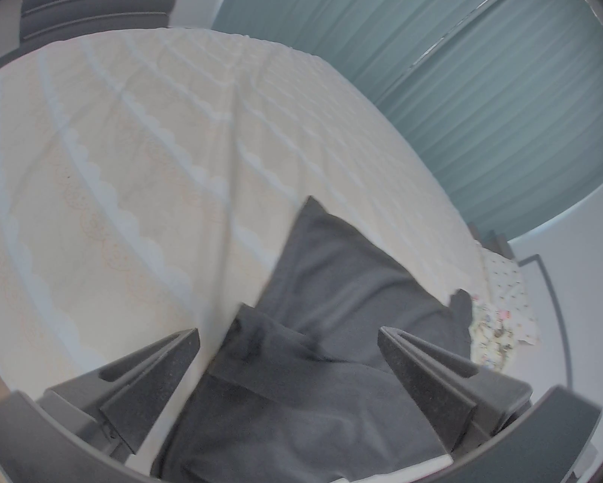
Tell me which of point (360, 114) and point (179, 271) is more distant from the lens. Seen from the camera, of point (360, 114) and point (179, 271) the further one is point (360, 114).
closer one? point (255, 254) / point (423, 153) Measured from the camera, the closer of point (255, 254) and point (423, 153) is point (255, 254).
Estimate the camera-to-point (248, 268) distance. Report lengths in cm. The range from the camera to point (248, 268) is 15 centimetres.
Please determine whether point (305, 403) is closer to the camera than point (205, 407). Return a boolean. False
